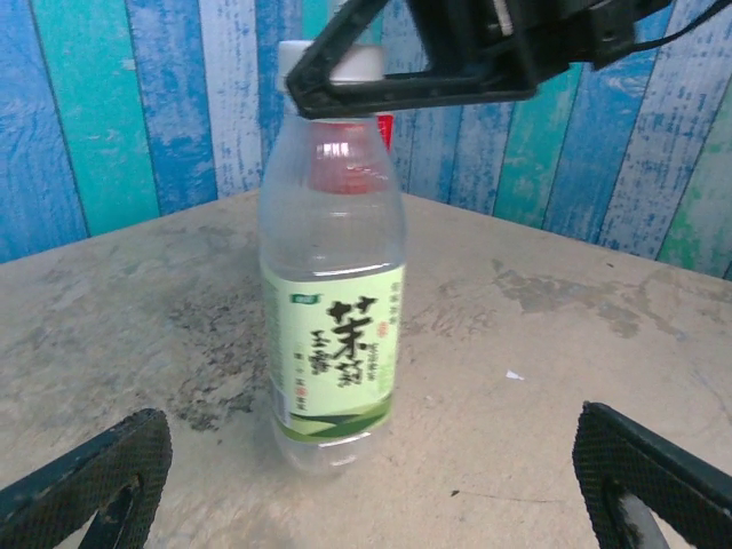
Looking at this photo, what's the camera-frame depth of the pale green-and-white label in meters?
Approx. 0.189 metres

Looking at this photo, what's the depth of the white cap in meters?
Approx. 0.154 metres

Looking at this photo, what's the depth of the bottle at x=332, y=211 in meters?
Approx. 0.173 metres

